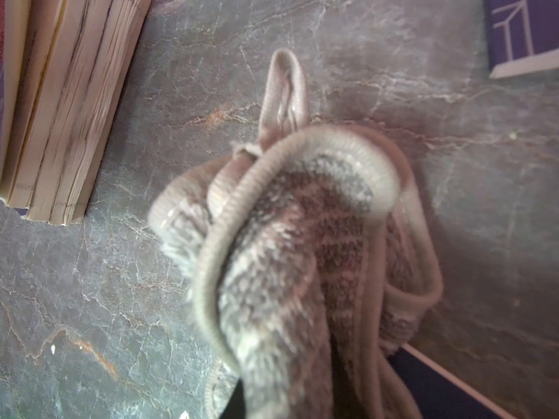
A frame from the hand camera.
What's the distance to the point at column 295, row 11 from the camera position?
Roughly 141 millimetres.

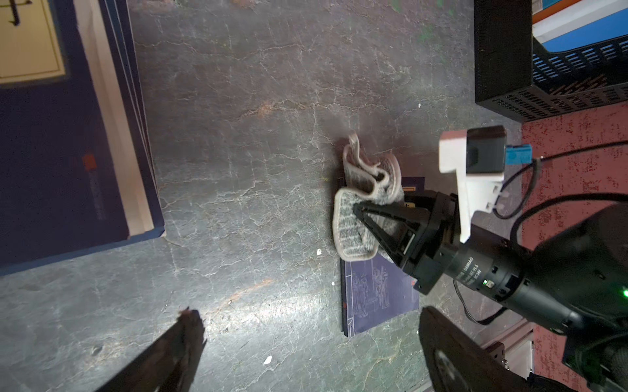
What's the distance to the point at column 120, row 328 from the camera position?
Roughly 170 millimetres.

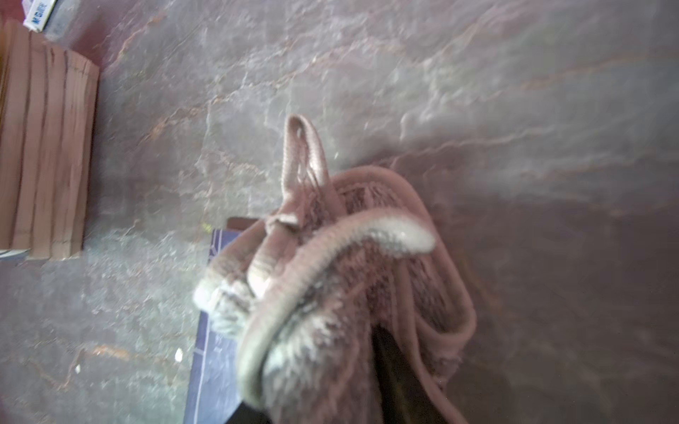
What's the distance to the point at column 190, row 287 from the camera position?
Roughly 163 millimetres.

